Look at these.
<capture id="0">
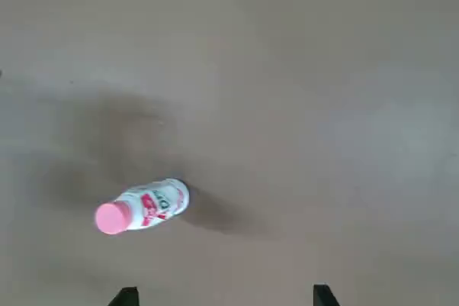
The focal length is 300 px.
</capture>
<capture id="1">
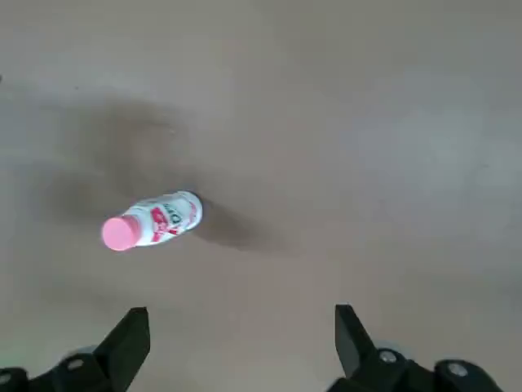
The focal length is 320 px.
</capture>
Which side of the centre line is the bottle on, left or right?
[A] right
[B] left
B
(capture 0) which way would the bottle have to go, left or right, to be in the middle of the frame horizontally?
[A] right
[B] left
A
